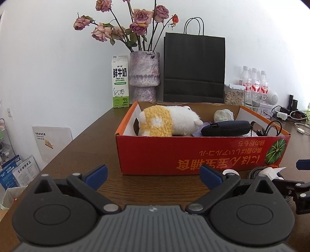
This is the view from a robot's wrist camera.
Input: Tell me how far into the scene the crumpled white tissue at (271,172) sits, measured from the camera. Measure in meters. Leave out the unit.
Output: 0.161
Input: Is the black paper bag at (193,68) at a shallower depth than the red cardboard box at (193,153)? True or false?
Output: false
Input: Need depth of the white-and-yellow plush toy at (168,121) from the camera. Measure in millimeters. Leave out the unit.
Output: 252
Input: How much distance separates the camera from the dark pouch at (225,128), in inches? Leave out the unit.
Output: 9.2
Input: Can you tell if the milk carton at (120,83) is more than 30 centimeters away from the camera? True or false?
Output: true
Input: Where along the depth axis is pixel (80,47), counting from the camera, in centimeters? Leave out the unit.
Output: 61.8
